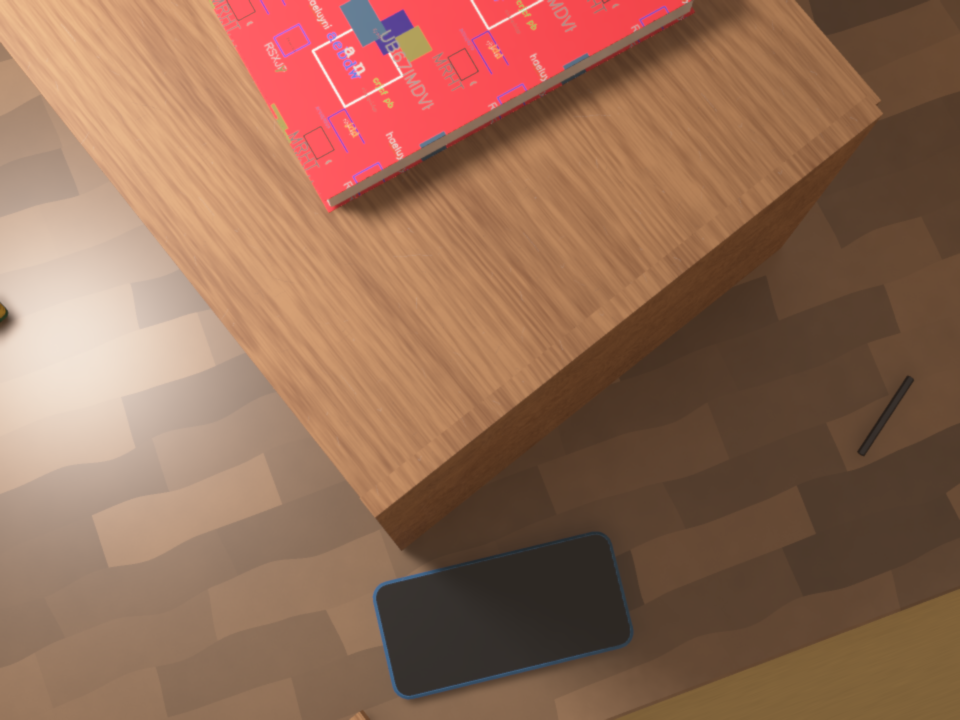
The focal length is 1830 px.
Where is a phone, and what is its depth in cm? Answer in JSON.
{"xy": [502, 615], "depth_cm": 107.9}
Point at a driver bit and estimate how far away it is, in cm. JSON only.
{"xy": [885, 416], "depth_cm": 110.1}
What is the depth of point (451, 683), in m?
1.073
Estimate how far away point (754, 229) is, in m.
0.889
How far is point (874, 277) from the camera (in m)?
1.119
